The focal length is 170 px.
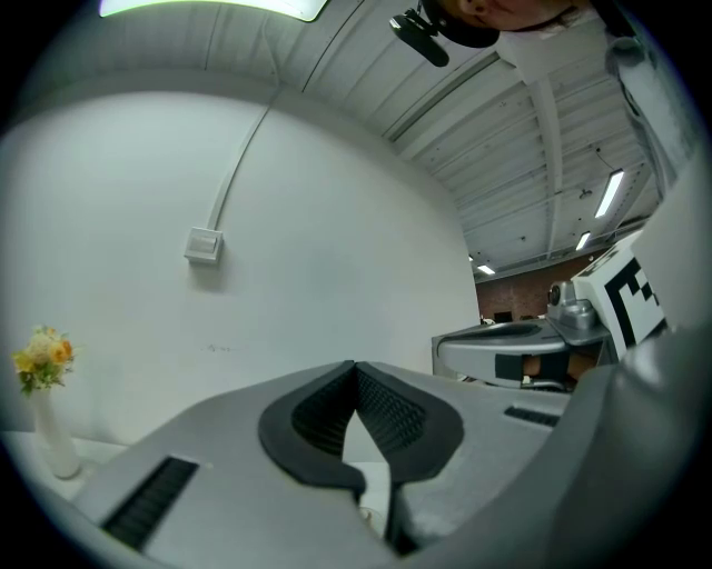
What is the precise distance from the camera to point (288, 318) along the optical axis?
0.479m

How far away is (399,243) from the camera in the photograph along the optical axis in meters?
0.877

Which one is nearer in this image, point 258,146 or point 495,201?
point 258,146

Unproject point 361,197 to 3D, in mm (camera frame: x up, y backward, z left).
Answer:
(430, -784, -22)

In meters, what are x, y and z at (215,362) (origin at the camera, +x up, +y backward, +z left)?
(-0.209, -0.338, 0.369)

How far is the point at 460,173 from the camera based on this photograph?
150.8cm

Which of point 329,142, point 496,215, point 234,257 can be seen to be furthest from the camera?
point 496,215

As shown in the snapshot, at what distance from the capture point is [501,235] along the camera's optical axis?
2.769m

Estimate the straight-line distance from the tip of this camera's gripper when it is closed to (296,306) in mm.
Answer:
437

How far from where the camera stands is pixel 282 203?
1.770 feet

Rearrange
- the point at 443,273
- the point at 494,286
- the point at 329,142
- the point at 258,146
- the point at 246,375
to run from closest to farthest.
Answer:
the point at 246,375, the point at 258,146, the point at 329,142, the point at 443,273, the point at 494,286

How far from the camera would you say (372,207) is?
2.665 ft

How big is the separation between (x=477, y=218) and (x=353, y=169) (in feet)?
8.381

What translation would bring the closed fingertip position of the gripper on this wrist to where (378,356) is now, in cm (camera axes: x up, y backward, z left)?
(-23.9, -52.6, -8.1)

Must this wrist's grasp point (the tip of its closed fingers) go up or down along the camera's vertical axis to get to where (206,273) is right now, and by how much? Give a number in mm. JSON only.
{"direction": "up", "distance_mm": 79}

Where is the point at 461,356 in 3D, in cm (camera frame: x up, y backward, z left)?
(-6.2, -12.2, -8.8)

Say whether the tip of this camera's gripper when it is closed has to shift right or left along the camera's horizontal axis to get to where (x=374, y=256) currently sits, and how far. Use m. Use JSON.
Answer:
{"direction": "right", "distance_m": 0.072}

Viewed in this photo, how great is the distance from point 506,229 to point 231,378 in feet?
13.597

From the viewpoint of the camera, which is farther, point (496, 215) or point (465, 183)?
point (496, 215)

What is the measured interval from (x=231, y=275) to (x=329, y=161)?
690 mm

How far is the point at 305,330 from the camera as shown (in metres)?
0.500

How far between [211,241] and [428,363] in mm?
1050

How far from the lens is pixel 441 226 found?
51.08 inches

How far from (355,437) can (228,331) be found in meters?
0.558

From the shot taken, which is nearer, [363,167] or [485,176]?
[363,167]

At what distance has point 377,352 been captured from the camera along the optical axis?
637 millimetres

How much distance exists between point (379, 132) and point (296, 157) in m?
1.012
